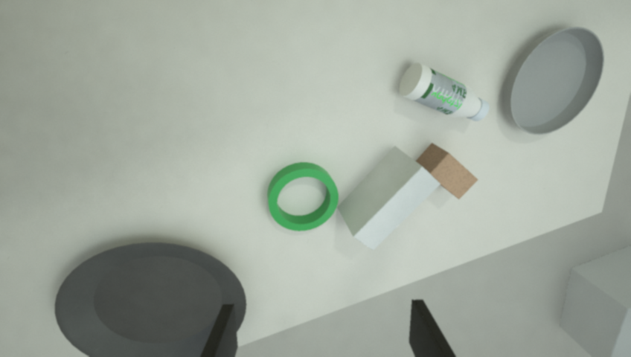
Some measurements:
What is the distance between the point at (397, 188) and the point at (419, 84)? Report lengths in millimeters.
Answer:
131
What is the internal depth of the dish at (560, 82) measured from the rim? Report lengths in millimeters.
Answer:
20
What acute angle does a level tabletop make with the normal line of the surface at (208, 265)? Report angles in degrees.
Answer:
62
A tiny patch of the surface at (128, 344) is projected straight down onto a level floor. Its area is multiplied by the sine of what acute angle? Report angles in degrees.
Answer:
63
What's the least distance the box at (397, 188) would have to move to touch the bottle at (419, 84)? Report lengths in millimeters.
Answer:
67
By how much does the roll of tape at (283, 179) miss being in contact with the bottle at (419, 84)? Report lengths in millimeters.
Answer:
142
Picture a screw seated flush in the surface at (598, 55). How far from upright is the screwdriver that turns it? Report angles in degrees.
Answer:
81
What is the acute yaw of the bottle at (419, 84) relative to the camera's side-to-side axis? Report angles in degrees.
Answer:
22
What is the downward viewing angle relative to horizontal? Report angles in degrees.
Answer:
62
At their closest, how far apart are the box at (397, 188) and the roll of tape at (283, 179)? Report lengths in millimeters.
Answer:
13
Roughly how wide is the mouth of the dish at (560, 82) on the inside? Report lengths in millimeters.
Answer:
144
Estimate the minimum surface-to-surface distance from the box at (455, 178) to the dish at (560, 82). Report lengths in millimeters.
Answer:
96
